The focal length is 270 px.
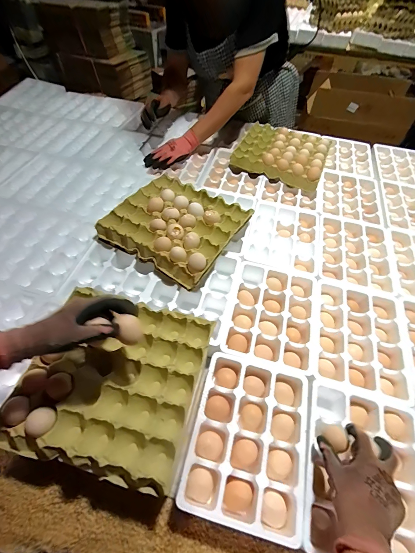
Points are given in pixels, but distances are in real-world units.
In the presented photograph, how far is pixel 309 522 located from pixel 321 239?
598mm

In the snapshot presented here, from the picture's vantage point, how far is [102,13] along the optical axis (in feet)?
3.027

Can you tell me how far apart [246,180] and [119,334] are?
2.269ft

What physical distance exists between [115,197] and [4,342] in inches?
21.58

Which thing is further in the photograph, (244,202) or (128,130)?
(128,130)

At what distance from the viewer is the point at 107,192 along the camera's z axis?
778 millimetres

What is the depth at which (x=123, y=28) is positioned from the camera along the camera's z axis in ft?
3.533

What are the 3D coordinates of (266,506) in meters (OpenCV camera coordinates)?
(0.092, 0.357, 0.417)

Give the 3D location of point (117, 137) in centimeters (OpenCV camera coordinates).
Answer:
(-31.7, -49.1, 94.7)

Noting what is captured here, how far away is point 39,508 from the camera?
1.443ft

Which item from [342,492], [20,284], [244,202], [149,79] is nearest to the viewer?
[342,492]

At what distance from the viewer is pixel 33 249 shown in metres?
0.655

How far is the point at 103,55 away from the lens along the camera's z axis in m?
1.083

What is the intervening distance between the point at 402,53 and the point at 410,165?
5.569 ft

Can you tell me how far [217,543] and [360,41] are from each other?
2.825 metres

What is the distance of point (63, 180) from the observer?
79.2 cm

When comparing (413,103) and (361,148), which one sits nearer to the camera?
(361,148)

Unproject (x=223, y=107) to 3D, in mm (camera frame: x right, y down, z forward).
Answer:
(52, -535, 852)

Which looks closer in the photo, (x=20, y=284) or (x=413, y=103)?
(x=20, y=284)

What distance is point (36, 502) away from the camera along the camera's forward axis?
443 mm

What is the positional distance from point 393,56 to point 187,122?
201.6cm

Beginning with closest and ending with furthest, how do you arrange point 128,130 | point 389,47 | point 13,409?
point 13,409, point 128,130, point 389,47

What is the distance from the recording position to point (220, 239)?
0.656 meters
